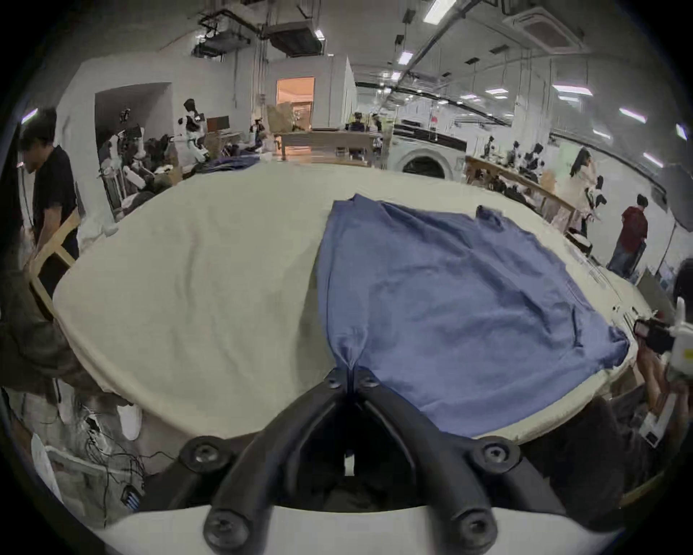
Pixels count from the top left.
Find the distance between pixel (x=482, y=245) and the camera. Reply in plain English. Approximately 14.2 inches.
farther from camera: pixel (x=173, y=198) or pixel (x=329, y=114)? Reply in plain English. The more distant is pixel (x=329, y=114).
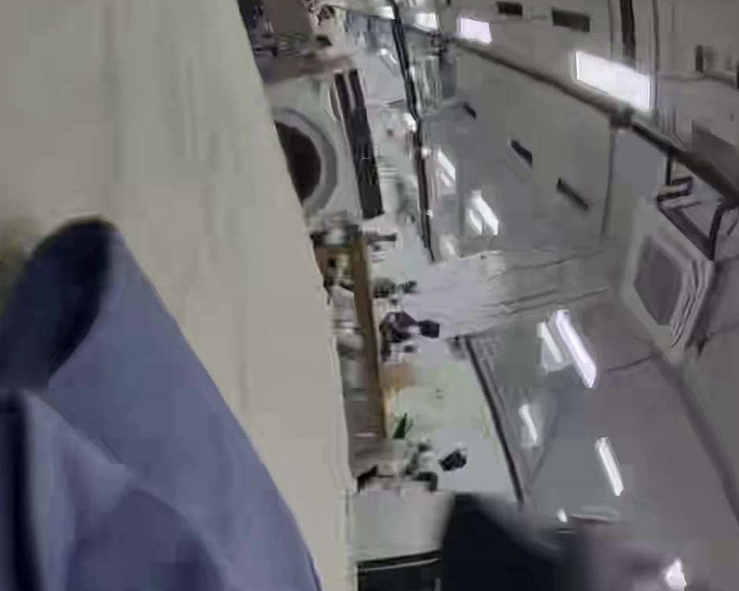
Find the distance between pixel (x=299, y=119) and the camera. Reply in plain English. Approximately 56.8 inches.
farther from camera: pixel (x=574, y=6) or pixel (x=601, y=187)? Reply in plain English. The more distant is pixel (x=601, y=187).
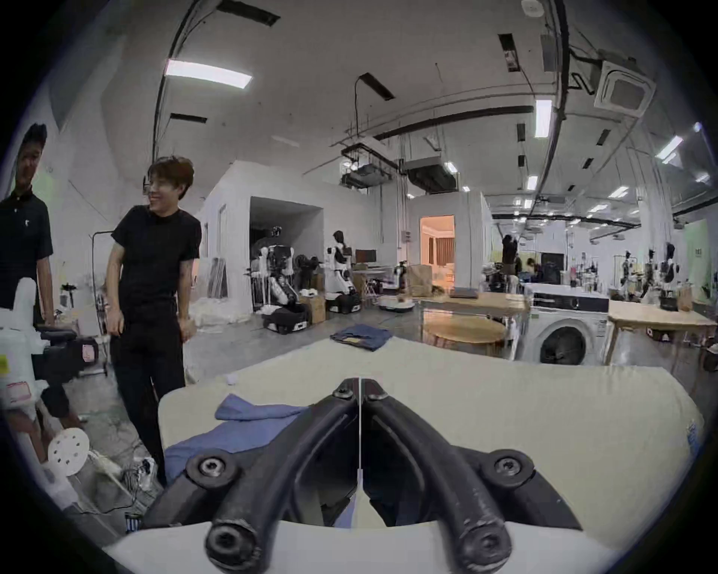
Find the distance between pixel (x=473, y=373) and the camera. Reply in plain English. Approximately 28.7 inches.
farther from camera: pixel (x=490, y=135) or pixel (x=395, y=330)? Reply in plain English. The more distant is pixel (x=490, y=135).
